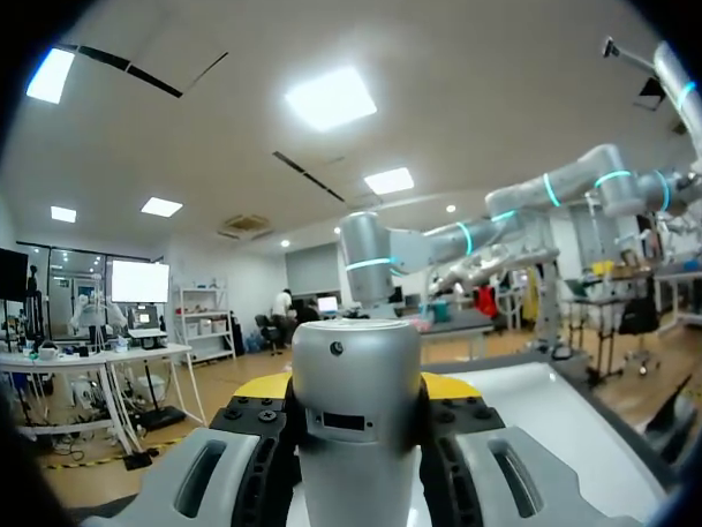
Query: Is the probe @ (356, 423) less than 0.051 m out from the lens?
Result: no
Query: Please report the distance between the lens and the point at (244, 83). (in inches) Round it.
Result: 55 in or so.
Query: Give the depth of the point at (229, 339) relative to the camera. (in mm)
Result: It's 4492 mm away.
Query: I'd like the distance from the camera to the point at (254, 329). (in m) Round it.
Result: It's 5.11 m away.
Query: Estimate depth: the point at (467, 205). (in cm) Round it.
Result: Roughly 426 cm.
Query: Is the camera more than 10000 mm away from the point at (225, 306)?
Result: no
